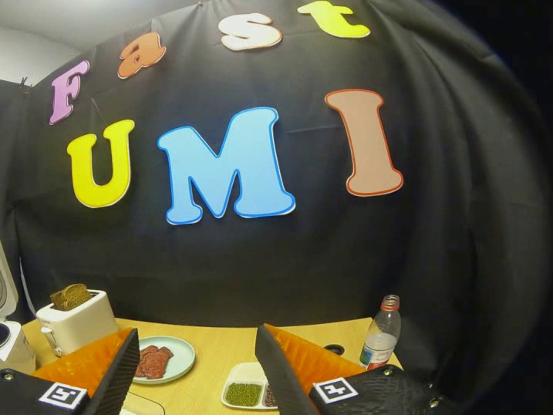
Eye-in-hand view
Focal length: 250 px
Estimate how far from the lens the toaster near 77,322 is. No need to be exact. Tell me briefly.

The distance from the camera to the toaster near 77,322 is 382 mm.

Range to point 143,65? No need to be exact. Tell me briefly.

The estimated depth of point 143,65 from the camera is 638 mm.

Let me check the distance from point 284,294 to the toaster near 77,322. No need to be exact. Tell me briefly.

The direct distance between point 284,294 and the toaster near 77,322 works out to 527 mm.

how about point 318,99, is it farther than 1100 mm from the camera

No

